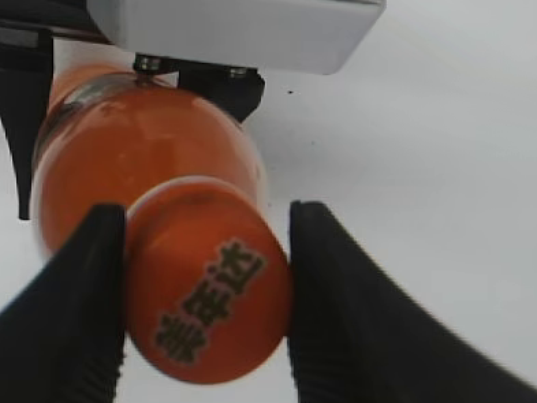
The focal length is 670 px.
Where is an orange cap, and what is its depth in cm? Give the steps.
Location: (208, 279)
Endpoints: (209, 179), (209, 383)
Span in the image = 383 − 179 = 204 px
True span ≈ 3.4 cm
Distance from the camera = focal length × true span ÷ span in the image = 670 × 3.4 ÷ 204 = 11.2 cm
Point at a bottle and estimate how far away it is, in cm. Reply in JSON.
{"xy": [135, 142], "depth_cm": 15.6}
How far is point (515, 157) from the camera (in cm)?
40.3
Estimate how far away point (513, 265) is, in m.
0.409
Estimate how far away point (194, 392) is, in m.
0.364
